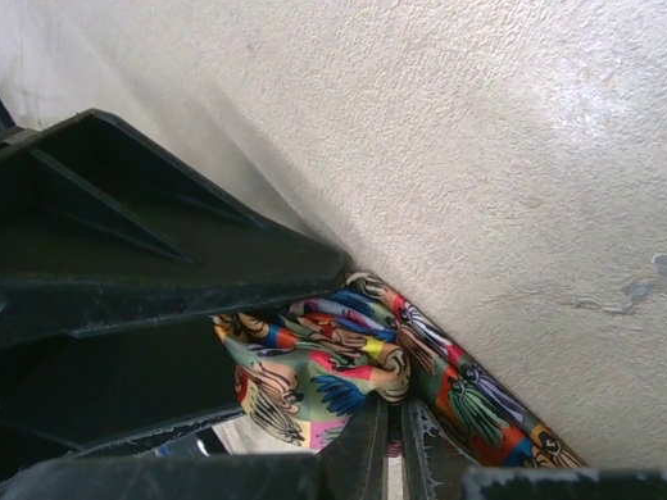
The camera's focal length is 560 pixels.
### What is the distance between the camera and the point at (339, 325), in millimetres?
About 144 mm

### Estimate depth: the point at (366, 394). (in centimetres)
About 13.7 cm

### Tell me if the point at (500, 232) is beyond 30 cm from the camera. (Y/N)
N

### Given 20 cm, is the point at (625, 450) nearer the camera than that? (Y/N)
Y

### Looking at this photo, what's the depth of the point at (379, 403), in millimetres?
About 131 mm

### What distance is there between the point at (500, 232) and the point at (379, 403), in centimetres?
About 5.0 cm

